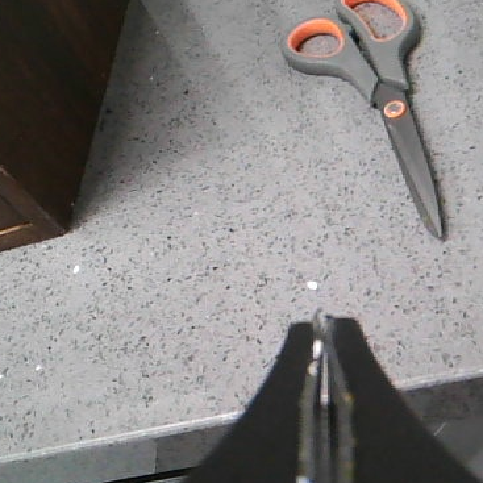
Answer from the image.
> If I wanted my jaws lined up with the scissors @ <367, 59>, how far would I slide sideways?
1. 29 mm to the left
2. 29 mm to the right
2.
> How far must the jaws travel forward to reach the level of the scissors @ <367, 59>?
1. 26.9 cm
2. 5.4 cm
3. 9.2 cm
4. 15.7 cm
1.
